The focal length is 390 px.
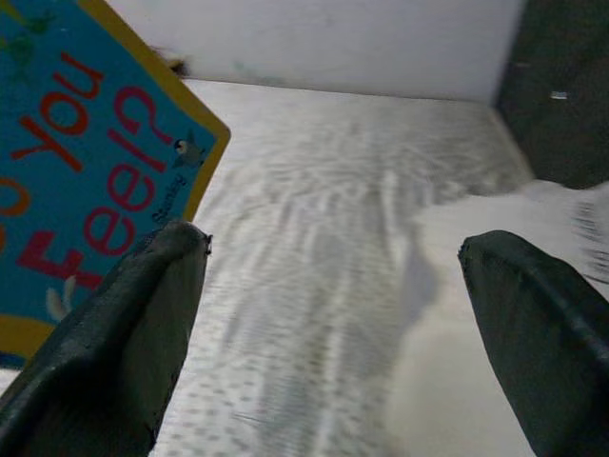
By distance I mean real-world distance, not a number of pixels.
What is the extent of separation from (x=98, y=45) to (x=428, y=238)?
0.424m

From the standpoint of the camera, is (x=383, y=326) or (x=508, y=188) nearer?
(x=383, y=326)

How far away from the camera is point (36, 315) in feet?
0.596

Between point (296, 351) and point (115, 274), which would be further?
point (296, 351)

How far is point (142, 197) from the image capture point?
22.6 cm

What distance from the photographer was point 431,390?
334mm

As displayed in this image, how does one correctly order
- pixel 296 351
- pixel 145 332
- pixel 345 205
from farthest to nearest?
pixel 345 205
pixel 296 351
pixel 145 332

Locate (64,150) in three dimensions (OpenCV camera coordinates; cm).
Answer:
(-11.6, -3.6, 18.9)

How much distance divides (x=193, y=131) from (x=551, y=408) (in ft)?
0.773

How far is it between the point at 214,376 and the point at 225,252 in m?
0.230

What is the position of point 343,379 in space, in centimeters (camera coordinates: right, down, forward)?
(4.8, 18.8, 47.5)

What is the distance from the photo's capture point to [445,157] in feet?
3.071

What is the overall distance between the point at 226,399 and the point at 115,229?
0.308 m

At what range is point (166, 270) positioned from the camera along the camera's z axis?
0.074 meters

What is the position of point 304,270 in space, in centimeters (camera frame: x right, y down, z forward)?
(0.0, 7.3, 62.5)

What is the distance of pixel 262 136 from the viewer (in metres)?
1.025

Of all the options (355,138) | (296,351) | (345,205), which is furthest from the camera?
(355,138)

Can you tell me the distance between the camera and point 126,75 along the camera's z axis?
0.210 metres

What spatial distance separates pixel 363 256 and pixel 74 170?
0.515m

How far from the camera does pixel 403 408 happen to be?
34.6 cm

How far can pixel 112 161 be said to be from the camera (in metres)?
0.209

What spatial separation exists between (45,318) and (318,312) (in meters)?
0.407

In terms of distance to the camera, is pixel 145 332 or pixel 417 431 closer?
pixel 145 332
